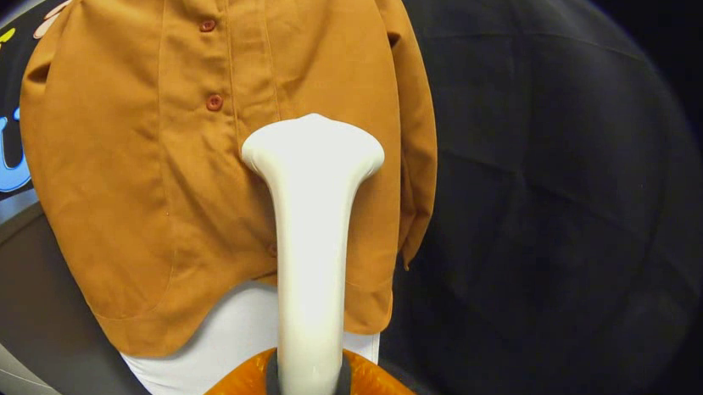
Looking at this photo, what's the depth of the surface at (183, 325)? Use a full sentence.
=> From where the picture was taken, the surface at (183, 325) is about 0.217 metres away.
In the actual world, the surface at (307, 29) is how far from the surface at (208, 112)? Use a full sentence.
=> The distance from the surface at (307, 29) to the surface at (208, 112) is 0.141 metres.
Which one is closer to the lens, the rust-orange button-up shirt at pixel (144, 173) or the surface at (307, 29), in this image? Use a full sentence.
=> Of the rust-orange button-up shirt at pixel (144, 173) and the surface at (307, 29), the camera is closer to the rust-orange button-up shirt at pixel (144, 173).
